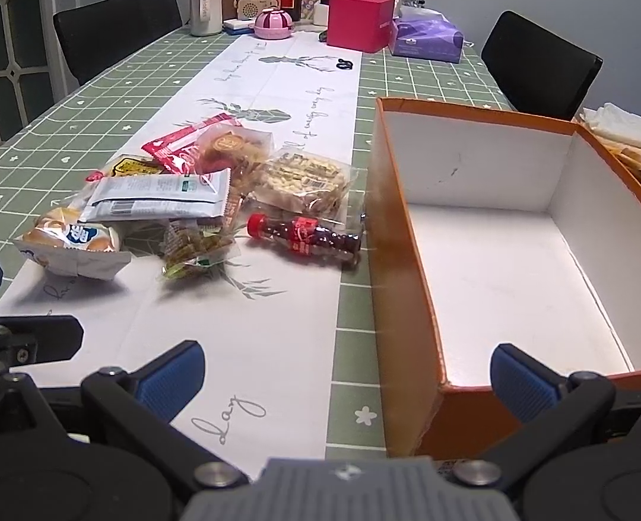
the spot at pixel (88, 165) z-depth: 19.3 inches
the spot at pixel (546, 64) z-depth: 29.2 inches
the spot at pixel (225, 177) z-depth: 15.3 inches
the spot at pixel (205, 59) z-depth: 32.0 inches
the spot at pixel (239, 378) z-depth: 11.3 inches
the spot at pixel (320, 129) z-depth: 22.6 inches
